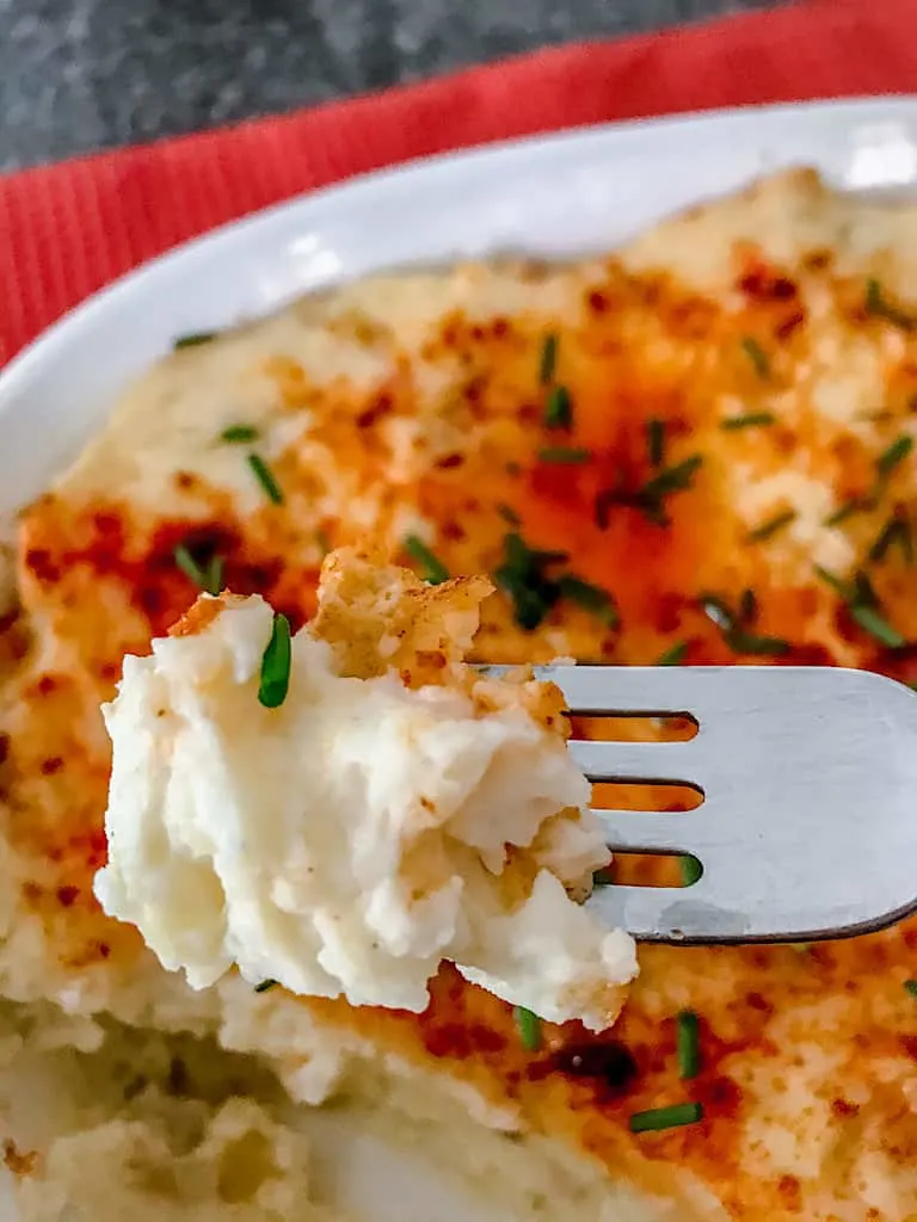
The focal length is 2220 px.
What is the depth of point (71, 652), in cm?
23.6
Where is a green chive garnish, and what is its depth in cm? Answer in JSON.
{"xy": [276, 665], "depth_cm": 18.7}
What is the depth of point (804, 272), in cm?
24.8
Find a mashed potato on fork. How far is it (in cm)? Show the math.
Location: (356, 806)
Endpoints: (114, 703), (631, 940)
Apparent span = √((631 - 114)² + (940 - 703)²) = 569 px
Real span ≈ 4.8 cm
Distance = focal length · real span / apparent span = 2220 · 4.8 / 569 = 18.7 cm
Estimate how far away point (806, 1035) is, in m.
0.221
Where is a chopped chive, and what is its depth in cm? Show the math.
Location: (648, 494)
Endpoints: (595, 518), (702, 462)
Apparent span = √((702 - 595)² + (518 - 462)²) = 121 px
Real span ≈ 1.3 cm
Distance = focal length · real span / apparent span = 2220 · 1.3 / 121 = 23.9 cm
